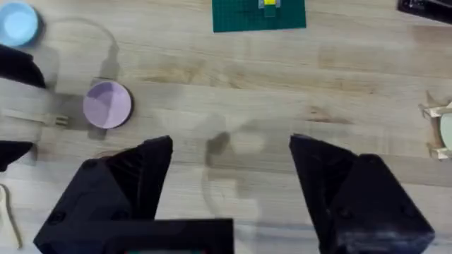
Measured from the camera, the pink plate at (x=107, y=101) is 43.4 cm away.
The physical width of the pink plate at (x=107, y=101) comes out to 8.1 cm.
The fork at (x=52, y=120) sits 43.4 cm from the camera.
